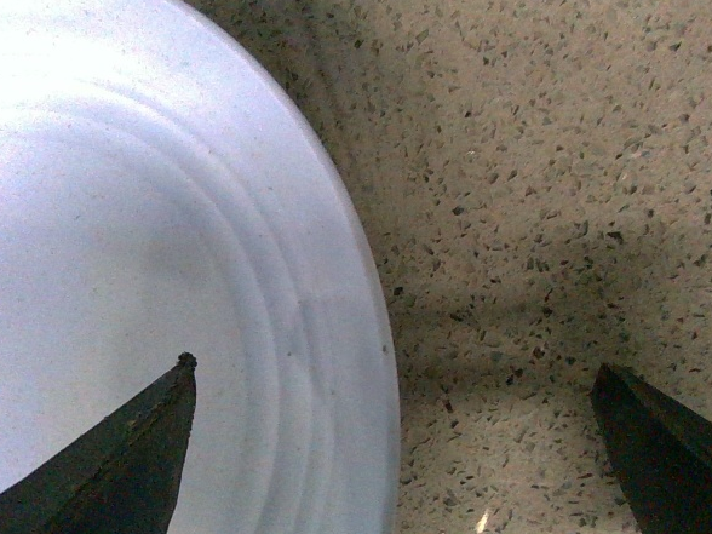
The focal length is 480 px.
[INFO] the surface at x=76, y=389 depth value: 12 centimeters
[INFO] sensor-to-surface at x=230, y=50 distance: 11 centimeters
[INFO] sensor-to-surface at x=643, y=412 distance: 8 centimeters
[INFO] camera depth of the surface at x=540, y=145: 12 centimeters
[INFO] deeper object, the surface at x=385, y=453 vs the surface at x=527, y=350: the surface at x=527, y=350
